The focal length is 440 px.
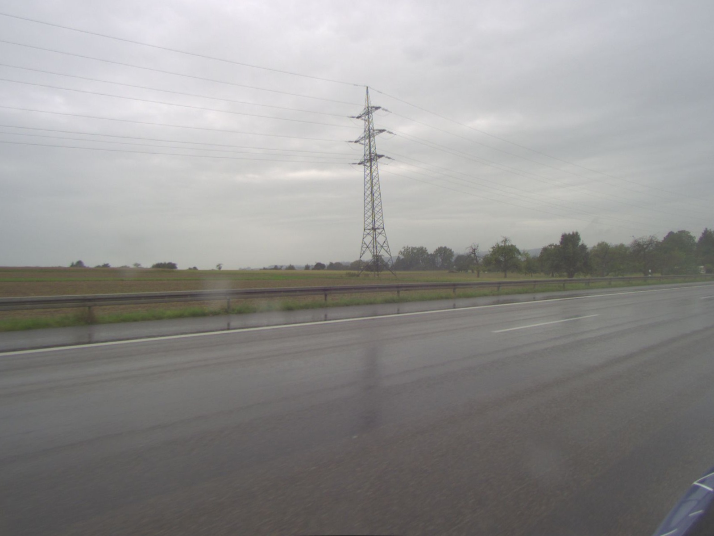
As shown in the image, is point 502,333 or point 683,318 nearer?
point 502,333

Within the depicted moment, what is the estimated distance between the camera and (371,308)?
50.8 ft

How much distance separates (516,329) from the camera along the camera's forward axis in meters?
10.1

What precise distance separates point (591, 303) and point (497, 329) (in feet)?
32.3

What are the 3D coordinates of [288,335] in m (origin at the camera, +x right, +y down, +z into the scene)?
(-1.45, 1.37, 9.36)

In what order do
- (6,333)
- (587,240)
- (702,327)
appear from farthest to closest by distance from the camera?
(587,240) → (702,327) → (6,333)

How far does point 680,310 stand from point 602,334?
25.0 ft

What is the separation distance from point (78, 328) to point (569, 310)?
560 inches

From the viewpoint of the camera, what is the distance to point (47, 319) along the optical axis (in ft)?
36.3

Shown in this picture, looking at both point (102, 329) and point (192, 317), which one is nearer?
point (102, 329)

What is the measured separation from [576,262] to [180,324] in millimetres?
70034

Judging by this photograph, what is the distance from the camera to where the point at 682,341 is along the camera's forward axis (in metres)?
8.77

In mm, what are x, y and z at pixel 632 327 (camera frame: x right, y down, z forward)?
(6502, 1340, 10575)

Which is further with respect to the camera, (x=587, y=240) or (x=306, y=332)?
(x=587, y=240)

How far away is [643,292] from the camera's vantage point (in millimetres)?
24295

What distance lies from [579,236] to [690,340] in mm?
66598

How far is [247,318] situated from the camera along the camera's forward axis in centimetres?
1245

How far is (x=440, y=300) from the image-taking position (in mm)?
18418

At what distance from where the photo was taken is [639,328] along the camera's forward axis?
1032 centimetres

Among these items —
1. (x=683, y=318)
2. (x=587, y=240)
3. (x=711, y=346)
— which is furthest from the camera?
(x=587, y=240)

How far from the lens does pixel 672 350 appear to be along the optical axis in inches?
302

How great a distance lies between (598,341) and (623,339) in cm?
53

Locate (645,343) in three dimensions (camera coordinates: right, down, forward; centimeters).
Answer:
(541, 137, 841)
